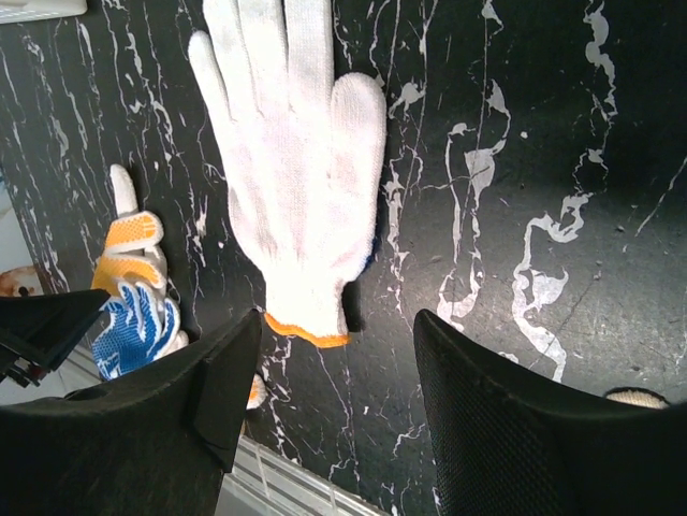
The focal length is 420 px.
> The surface at x=643, y=238 — depth?
1: 0.161 m 2: 0.082 m
1
> What distance separates the surface at x=242, y=223 from the camera?
1: 0.285 m 2: 0.194 m
1
> quick check: the surface at x=256, y=245 or the surface at x=542, y=197 closer to cam?
1: the surface at x=542, y=197 2: the surface at x=256, y=245
1
> I want to know how far the surface at x=20, y=337 is from the camera.
1: 0.073 m 2: 0.206 m 3: 0.122 m 4: 0.347 m
4
> how far between the surface at x=659, y=329 and the surface at x=242, y=223
1: 0.425 m 2: 0.235 m
2
> Please report the distance between the lens and the surface at x=536, y=195.
1: 0.179 m 2: 0.067 m 3: 0.109 m 4: 0.293 m
1
